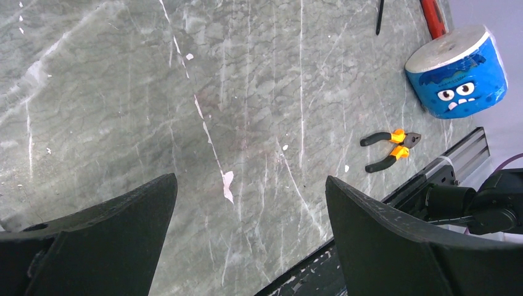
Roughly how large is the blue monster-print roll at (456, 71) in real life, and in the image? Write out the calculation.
Physical size ≈ 14.0 cm
Opposite edges: (441, 35), (474, 113)
Size in the image = sqrt((474 - 441)^2 + (113 - 35)^2) = 85 px
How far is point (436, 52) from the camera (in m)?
0.406
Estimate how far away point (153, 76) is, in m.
0.242
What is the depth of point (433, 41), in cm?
44.5
